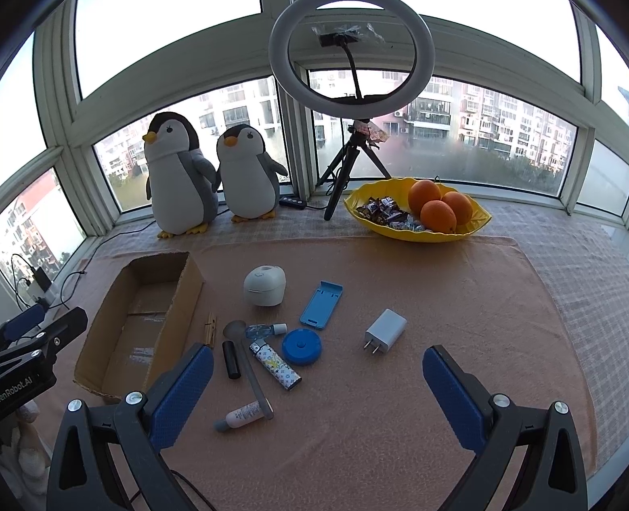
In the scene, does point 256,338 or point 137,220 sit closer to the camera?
point 256,338

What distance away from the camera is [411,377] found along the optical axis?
0.258m

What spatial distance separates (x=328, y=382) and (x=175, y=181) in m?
0.505

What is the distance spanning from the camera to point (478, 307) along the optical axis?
12.53 inches

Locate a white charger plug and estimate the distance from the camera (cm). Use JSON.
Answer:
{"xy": [385, 330], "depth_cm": 28.8}

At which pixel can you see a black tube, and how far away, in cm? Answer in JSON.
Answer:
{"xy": [231, 359], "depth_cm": 28.6}

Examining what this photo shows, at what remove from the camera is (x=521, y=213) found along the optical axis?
51.4cm

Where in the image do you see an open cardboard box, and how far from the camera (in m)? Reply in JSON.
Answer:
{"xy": [183, 300], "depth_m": 0.335}

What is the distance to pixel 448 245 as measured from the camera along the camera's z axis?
1.411ft

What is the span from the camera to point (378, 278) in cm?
38.6

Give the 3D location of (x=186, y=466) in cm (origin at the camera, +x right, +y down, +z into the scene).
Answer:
(-15.4, 24.3, 18.4)

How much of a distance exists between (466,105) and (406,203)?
320mm

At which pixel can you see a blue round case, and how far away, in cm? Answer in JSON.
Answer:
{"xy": [302, 347], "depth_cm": 29.3}

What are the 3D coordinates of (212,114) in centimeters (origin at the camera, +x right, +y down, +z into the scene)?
(-24.6, -34.7, 49.9)

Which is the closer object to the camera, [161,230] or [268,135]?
[268,135]

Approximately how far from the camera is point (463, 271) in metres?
0.377

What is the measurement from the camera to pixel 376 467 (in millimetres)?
182

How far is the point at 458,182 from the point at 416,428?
62.4cm

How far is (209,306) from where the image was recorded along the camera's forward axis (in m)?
0.374

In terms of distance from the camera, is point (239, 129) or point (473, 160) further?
point (473, 160)

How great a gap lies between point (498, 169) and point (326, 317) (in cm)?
65.4

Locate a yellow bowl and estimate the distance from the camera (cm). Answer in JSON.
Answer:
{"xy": [472, 227], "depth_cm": 43.8}

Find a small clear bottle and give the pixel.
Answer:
(266, 329)
